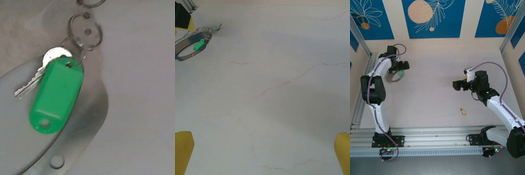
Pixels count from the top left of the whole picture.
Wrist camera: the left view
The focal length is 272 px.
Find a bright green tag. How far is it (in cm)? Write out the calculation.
Pixel: (56, 96)
Edges: (42, 133), (70, 57)
Apparent size = sqrt((70 - 42)^2 + (133 - 57)^2) = 81 px
True size ≈ 5.0 cm
Distance = focal length * true size / apparent size = 272 * 5.0 / 81 = 16.8 cm
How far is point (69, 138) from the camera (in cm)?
16.9
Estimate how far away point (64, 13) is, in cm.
16.4
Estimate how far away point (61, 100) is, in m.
0.16
